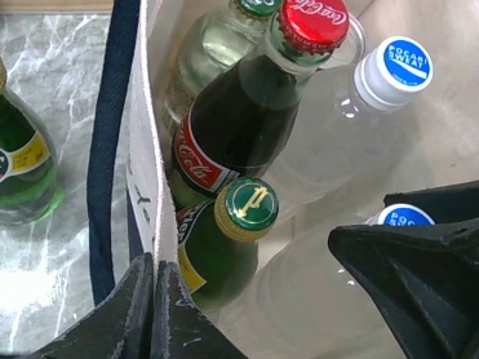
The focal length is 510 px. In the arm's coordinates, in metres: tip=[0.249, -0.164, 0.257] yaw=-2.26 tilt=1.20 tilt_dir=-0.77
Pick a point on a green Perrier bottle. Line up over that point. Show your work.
Green Perrier bottle: pixel (213, 269)
Where the gripper would land: (100, 332)
Gap right in the picture ~ 0.050 m
Gap up in the picture ~ 0.026 m
Picture right, in the arm's axes = (cos(yaw), sin(yaw)) = (cos(-2.26), sin(-2.26)) = (-0.636, -0.772)
Picture up, in the arm's axes = (-sin(yaw), cos(yaw)) = (0.772, -0.636)
Move = gap right * picture right + gap up * picture up = 0.050 * (-0.636, -0.772) + 0.026 * (0.772, -0.636) = (-0.012, -0.055) m
Target = tip + move = (0.249, -0.164) + (-0.012, -0.055) = (0.237, -0.219) m
Length of the move = sqrt((-0.012)**2 + (-0.055)**2) = 0.056 m
Already lined up (within 0.02 m)? 0.056 >= 0.02, so no
